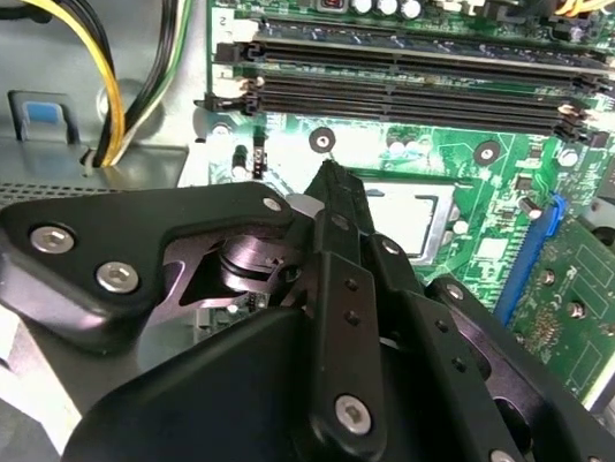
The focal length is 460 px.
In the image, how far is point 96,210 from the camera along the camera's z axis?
0.082 metres

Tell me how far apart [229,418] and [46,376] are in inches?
1.09

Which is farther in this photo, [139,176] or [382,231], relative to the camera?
[382,231]

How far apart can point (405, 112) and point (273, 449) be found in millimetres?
155

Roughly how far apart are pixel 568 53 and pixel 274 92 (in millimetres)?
117

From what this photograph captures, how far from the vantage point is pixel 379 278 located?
0.115 metres

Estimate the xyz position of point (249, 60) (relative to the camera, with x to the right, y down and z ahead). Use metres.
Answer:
(-0.021, -0.062, 0.164)

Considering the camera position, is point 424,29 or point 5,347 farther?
point 424,29

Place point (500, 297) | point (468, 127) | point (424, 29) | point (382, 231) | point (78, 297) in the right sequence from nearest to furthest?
point (78, 297), point (424, 29), point (468, 127), point (382, 231), point (500, 297)

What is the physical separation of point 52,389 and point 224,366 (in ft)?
0.081

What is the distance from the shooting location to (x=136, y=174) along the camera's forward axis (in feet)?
0.595

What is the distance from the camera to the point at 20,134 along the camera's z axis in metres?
0.197

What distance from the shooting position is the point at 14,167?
17.7 cm

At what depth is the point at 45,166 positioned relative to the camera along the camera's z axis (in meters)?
0.179

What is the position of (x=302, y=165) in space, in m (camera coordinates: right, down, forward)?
(-0.002, -0.029, 0.204)

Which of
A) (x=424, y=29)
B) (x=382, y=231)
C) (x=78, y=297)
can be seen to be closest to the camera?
(x=78, y=297)

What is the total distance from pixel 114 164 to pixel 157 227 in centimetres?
11.6

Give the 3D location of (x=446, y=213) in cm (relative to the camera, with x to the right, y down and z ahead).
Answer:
(6.6, -0.8, 21.9)

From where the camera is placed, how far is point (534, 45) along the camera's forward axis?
0.590 feet

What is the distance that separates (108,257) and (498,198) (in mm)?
192

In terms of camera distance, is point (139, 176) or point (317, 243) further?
point (139, 176)

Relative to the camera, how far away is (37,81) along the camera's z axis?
0.186 m

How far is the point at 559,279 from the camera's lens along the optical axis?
209 mm
